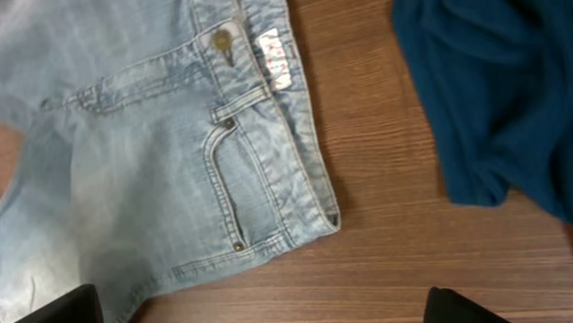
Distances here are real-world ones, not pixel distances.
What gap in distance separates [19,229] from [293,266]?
34.8cm

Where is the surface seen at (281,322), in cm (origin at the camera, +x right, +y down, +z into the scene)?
(-0.5, 14.7, 32.9)

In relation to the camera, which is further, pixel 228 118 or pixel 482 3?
pixel 228 118

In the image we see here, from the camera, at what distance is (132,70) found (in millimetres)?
358

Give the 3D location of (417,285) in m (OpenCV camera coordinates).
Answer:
(0.104, 0.099, 0.292)

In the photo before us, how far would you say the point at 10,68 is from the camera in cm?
38.7

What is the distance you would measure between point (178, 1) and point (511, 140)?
0.30 meters

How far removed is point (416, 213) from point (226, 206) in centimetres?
16.5

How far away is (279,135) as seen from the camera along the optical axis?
31.4 centimetres

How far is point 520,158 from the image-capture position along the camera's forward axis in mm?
245

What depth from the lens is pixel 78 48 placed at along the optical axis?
1.189 feet

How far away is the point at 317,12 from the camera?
30.3cm

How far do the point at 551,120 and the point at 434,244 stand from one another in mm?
116

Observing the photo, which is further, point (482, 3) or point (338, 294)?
point (338, 294)

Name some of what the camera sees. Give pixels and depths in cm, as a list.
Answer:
- small pale label (276, 64): 31.5 cm
- brass button (220, 42): 33.0 cm

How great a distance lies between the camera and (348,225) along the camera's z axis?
30.6cm

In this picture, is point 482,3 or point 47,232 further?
point 47,232

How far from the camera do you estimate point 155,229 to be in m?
0.36
